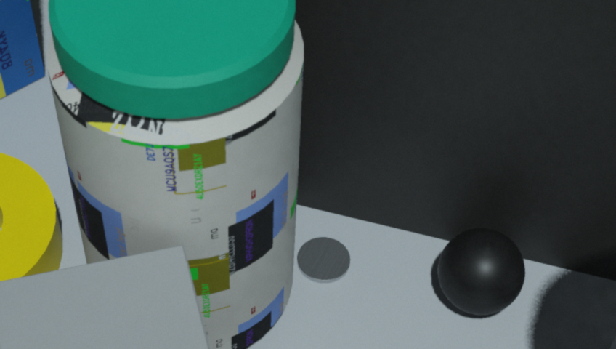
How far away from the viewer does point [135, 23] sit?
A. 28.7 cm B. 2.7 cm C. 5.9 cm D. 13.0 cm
A.

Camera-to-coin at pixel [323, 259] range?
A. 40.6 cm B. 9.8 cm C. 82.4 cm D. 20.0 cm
A.

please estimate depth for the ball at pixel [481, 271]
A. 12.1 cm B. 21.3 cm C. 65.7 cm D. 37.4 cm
D.

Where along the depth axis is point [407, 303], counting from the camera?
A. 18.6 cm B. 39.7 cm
B.

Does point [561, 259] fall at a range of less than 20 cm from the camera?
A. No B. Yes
A.

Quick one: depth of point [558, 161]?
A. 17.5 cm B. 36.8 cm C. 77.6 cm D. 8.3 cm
B.

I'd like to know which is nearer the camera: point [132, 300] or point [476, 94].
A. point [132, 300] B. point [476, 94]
A.

